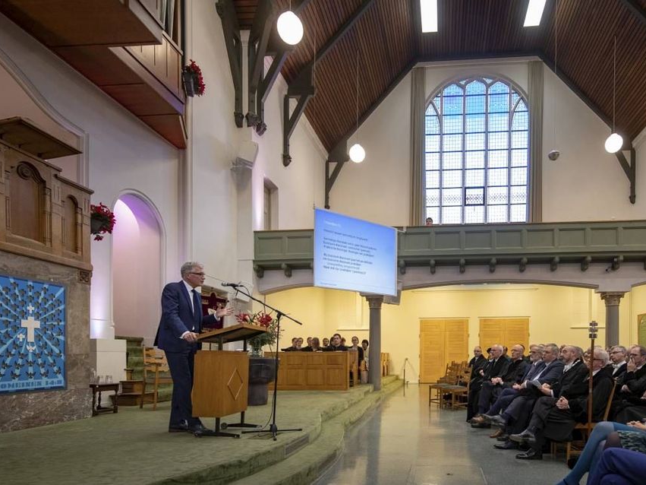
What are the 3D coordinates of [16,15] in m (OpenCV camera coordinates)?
(-3.24, -2.40, 6.73)

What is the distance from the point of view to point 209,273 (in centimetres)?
1161

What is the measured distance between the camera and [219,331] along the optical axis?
4501mm

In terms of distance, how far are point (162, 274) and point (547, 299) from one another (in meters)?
12.9

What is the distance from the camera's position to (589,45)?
16.1 meters

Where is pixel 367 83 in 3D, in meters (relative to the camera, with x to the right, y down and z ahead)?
(1.30, -4.60, 18.18)

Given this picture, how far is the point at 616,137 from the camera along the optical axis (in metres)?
14.1

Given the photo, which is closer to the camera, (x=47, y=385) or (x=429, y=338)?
(x=47, y=385)

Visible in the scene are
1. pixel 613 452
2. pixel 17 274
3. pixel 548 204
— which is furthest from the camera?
pixel 548 204

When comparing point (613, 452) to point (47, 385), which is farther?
point (47, 385)

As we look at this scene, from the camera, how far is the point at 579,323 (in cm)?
1839

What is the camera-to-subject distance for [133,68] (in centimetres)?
782

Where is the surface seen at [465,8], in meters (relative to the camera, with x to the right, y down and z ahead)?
(3.85, -6.29, 16.89)

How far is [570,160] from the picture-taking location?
1871 centimetres

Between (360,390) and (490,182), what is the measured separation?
32.5 ft

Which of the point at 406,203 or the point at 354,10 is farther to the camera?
the point at 406,203

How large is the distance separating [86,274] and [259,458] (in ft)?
8.33

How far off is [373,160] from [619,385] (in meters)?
14.3

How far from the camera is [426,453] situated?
241 inches

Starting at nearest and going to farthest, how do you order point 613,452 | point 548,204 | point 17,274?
point 613,452 → point 17,274 → point 548,204

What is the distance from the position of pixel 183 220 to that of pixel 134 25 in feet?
14.6

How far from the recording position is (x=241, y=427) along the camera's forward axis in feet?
17.7

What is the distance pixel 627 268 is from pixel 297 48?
8603 mm
